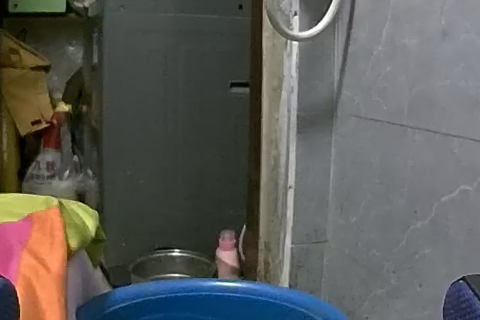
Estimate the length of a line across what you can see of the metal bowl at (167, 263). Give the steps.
True size ≈ 22.0 cm
Edges: (130, 266), (213, 261)
Size in pixels = √((213 - 130)² + (266 - 261)²) = 83 px
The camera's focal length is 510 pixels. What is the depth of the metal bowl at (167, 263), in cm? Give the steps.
Distance from the camera = focal length × true size / size in pixels = 510 × 22.0 / 83 = 135.2 cm
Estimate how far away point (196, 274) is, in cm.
128.3
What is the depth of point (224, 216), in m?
1.432
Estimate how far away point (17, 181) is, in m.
1.794
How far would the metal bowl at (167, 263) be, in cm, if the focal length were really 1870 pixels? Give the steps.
Distance from the camera = focal length × true size / size in pixels = 1870 × 22.0 / 83 = 495.7 cm
